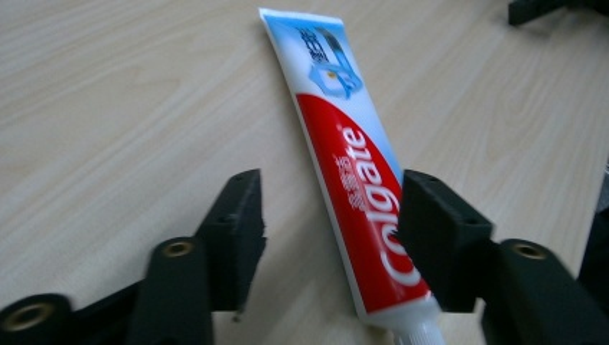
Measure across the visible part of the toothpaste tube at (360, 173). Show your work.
Real size ≈ 3.9 cm
Edge pixels: (320, 187), (396, 161)
Apparent size = √((396 - 320)² + (187 - 161)²) = 80 px
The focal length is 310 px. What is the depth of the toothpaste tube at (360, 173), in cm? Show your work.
Depth = focal length · real size / apparent size = 310 · 3.9 / 80 = 15.1 cm
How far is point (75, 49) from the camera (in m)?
0.170
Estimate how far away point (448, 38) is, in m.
0.243
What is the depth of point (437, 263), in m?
0.078
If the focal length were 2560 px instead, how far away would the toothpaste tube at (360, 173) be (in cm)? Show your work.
Depth = focal length · real size / apparent size = 2560 · 3.9 / 80 = 124.8 cm
